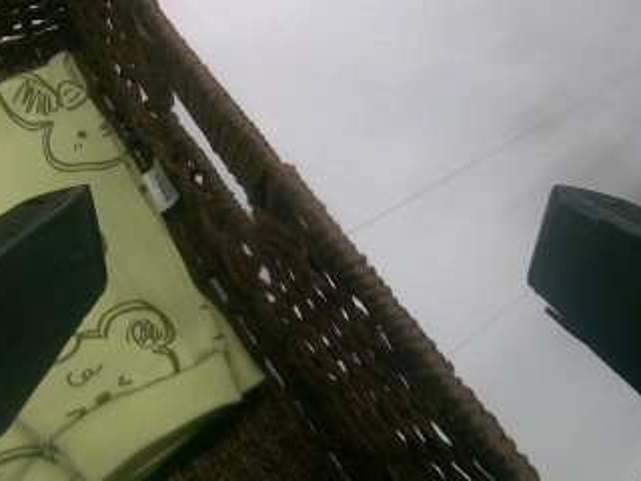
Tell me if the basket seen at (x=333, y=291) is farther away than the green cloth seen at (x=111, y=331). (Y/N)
N
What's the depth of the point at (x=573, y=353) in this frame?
0.273 m
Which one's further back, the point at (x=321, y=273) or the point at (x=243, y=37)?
The point at (x=243, y=37)
